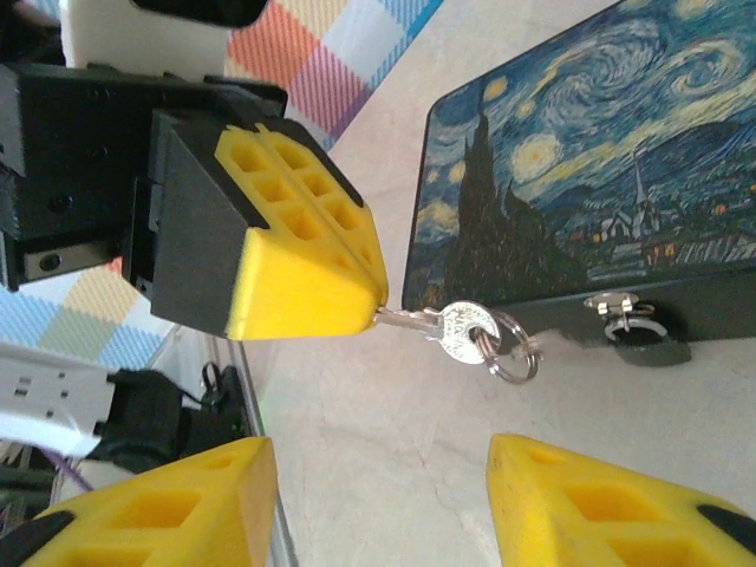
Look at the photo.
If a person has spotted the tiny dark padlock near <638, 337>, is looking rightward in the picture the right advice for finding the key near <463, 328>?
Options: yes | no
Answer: no
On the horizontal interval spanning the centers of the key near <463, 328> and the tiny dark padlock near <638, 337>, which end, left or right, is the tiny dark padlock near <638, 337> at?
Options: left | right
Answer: right
